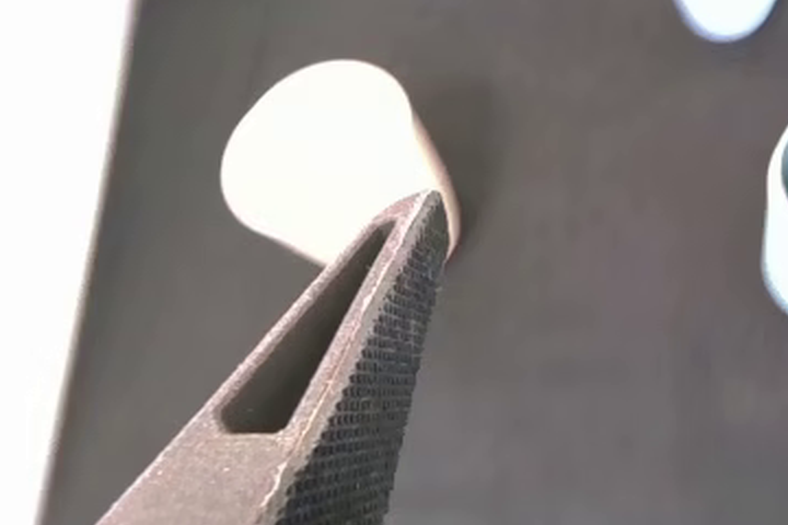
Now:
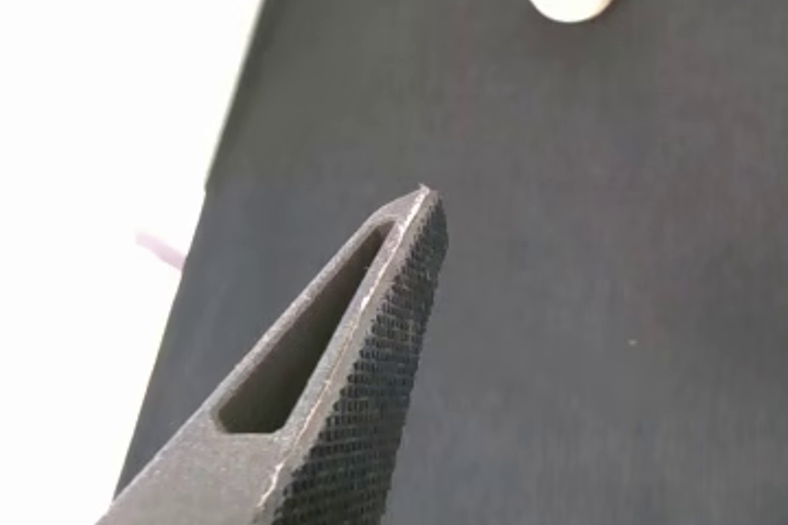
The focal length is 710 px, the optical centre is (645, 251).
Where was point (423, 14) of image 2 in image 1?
[258, 289]
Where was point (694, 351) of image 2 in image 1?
out of view
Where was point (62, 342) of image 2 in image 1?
out of view
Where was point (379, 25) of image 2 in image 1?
[213, 311]
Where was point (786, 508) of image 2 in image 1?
out of view
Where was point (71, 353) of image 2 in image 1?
out of view
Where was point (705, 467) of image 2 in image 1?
out of view
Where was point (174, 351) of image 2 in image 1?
out of view
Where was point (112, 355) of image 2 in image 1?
out of view
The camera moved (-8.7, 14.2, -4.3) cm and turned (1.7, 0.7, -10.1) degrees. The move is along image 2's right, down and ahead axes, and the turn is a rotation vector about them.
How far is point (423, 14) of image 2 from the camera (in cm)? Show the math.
In image 1: (258, 289)
Lens distortion: small
Corrected for the turn = (258, 289) rotated by (-1.7, -0.7, 10.1) degrees = (244, 241)
Disparity in y = 241 - 14 = 227 px
Pixels from centre = 241 - 251 = -10 px
Depth = (focal length * move down - pixels from centre * move ahead) / disparity = (710 * 14.2 - (-10) * (-4.3)) / 227 = (10082 - 43) / 227 = 10039 / 227 = 44.2 cm
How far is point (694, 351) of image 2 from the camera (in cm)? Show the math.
In image 1: out of view, so can't triangulate
Depth by eye: about 33.9 cm
